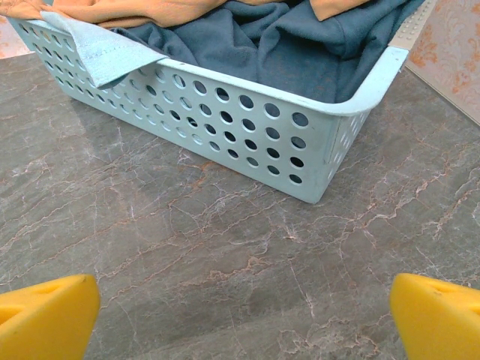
<question>Tool tip moves 6 cm along its heading. Still short of the pale blue basket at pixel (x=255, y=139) afterwards?</question>
<answer>Yes</answer>
<question>Tool tip moves 6.3 cm along its heading. Still short of the light blue cloth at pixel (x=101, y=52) afterwards?</question>
<answer>Yes</answer>
<question>Tool tip moves 5.2 cm along its heading. Still short of the t-shirts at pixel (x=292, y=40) afterwards?</question>
<answer>Yes</answer>
<question>Align with the t-shirts: left or right? Use a full sentence.</question>
<answer>The t-shirts is positioned to the gripper's right.</answer>
<question>Determine if the light blue cloth is positioned left of the end effector.</question>
<answer>Yes</answer>
<question>With depth held fixed, what translation aligns the gripper with the pale blue basket? Use a full sentence.</question>
<answer>Before approaching the pale blue basket, the arm must first move 0.7 cm right and 1.9 cm up.</answer>
